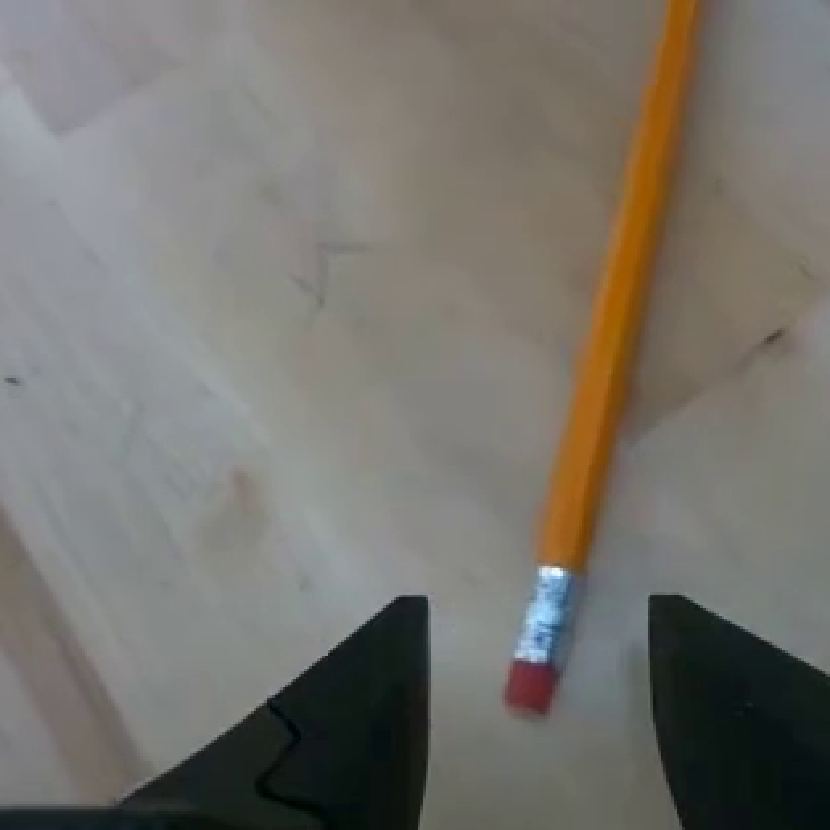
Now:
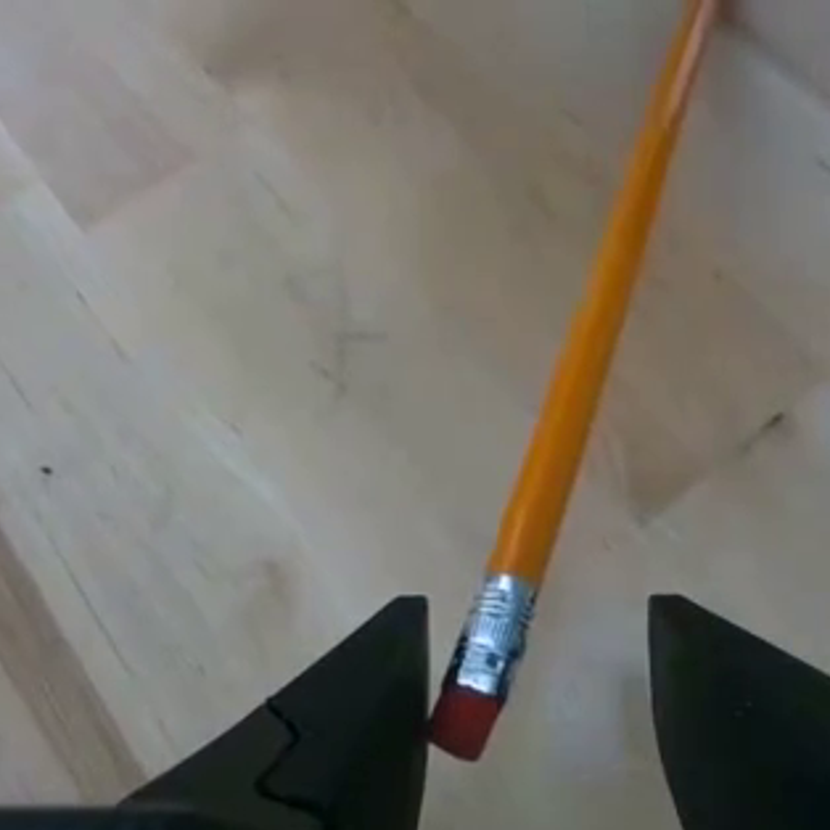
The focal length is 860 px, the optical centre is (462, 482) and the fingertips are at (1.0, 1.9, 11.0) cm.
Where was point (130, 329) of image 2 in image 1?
[103, 236]
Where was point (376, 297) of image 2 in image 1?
[363, 208]
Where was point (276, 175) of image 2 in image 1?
[260, 84]
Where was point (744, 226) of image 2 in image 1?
[748, 136]
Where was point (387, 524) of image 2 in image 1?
[368, 445]
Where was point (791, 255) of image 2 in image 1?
[796, 166]
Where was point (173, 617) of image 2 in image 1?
[140, 533]
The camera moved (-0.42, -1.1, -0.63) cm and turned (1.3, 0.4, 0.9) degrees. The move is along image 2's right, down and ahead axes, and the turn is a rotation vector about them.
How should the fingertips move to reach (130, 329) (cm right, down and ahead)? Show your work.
Same point in image 1: (103, 236)
Lens distortion: small
Corrected for the turn = (103, 236) rotated by (-1.3, -0.4, -0.9) degrees = (94, 262)
Shift in y = 262 − 329 = -67 px
Pixels from centre = 262 − 482 = -220 px
Depth = (focal length × move down − pixels from centre × move ahead) ÷ shift = (860 × (-1.1) − (-220) × (-0.63)) ÷ (-67) = (-946 − 138.6) ÷ (-67) = -1084.6 ÷ (-67) = 16.2 cm
Right of the camera = (x − centre x) × depth ÷ focal length = (130 − 462) × 16.2 ÷ 860 = -6.3 cm
Down from the camera = (y − centre y) × depth ÷ focal length = (329 − 482) × 16.2 ÷ 860 = -2.9 cm
Offset = (right, down, depth) − fingertips = (-6.3, -2.9, 16.2) − (1.0, 1.9, 11.0) = (-7.3, -4.8, 5.2) cm
Between the fingers? no
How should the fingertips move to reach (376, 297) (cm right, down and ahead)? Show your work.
Same point in image 1: (363, 208)
Lens distortion: small
Corrected for the turn = (363, 208) rotated by (-1.3, -0.4, -0.9) degrees = (354, 231)
Shift in y = 231 − 297 = -66 px
Pixels from centre = 231 − 482 = -251 px
Depth = (focal length × move down − pixels from centre × move ahead) ÷ shift = (860 × (-1.1) − (-251) × (-0.63)) ÷ (-66) = (-946 − 158.13) ÷ (-66) = -1104.13 ÷ (-66) = 16.7 cm
Right of the camera = (x − centre x) × depth ÷ focal length = (376 − 462) × 16.7 ÷ 860 = -1.7 cm
Down from the camera = (y − centre y) × depth ÷ focal length = (297 − 482) × 16.7 ÷ 860 = -3.6 cm
Offset = (right, down, depth) − fingertips = (-1.7, -3.6, 16.7) − (1.0, 1.9, 11.0) = (-2.7, -5.5, 5.7) cm
Between the fingers? no
